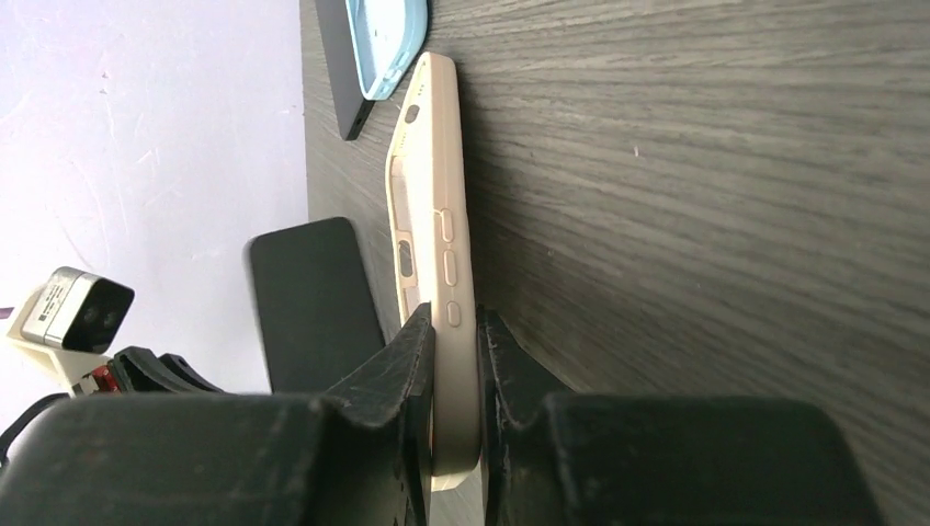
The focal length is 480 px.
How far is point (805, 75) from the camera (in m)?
0.078
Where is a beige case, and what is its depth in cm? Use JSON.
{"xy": [456, 408], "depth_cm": 10.9}
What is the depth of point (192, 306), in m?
0.557
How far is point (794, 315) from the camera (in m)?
0.084
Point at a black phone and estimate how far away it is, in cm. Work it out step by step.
Pixel: (315, 301)
Endpoints: (259, 321), (371, 293)
Apparent size = sqrt((371 - 259)^2 + (321 - 293)^2) = 115 px
True size ≈ 7.2 cm
Distance = focal length * true size / apparent size = 480 * 7.2 / 115 = 30.1 cm
